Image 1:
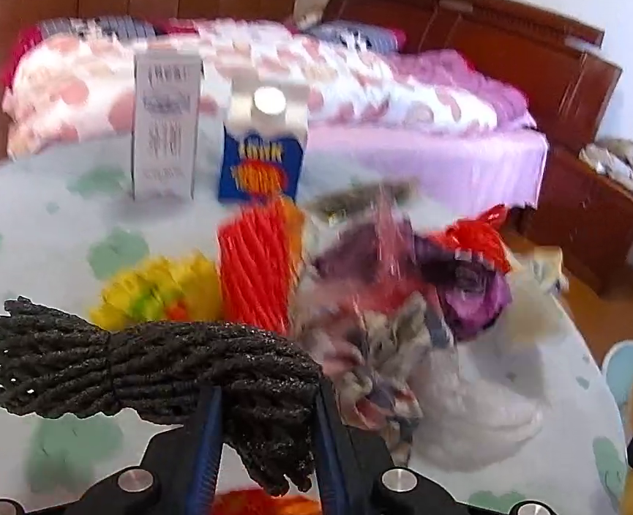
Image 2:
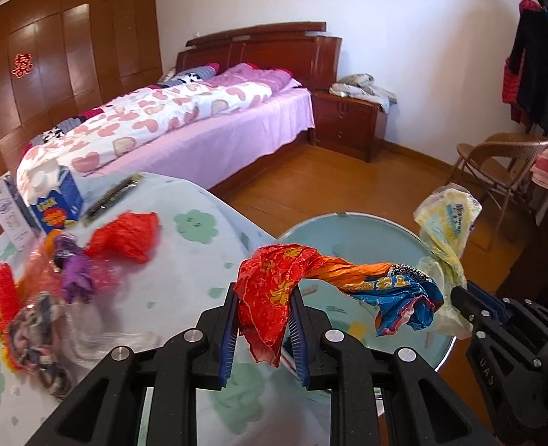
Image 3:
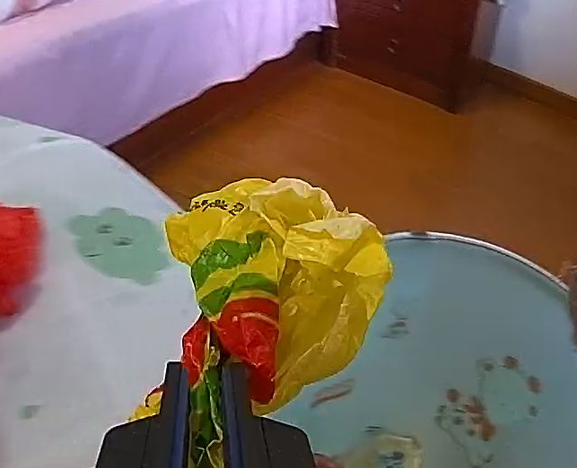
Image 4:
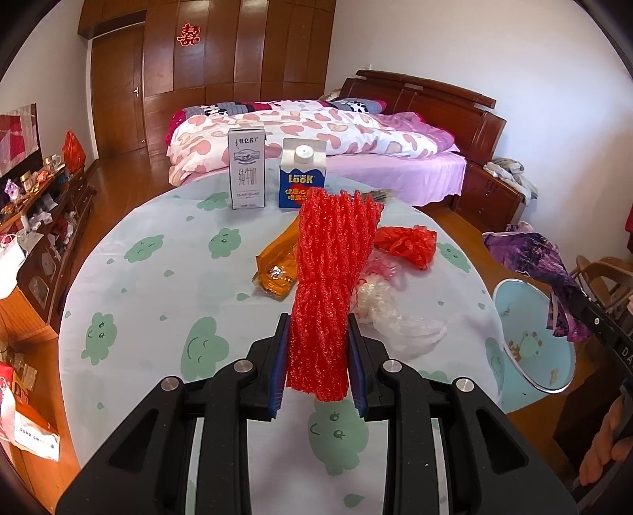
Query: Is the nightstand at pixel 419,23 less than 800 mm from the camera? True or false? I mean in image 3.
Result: false
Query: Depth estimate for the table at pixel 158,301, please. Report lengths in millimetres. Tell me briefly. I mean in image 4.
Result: Maybe 223 mm.
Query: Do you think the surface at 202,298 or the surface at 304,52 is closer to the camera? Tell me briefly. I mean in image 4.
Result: The surface at 202,298 is closer to the camera.
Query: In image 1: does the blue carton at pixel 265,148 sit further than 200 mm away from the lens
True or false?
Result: true
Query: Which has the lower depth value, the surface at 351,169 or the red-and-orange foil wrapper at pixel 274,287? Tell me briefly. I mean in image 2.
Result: The nearer one is the red-and-orange foil wrapper at pixel 274,287.
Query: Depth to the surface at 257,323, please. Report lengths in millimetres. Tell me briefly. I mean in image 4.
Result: Around 227 mm.
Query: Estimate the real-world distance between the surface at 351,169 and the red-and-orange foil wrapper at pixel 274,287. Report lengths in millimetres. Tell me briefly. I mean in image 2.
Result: approx 1685 mm
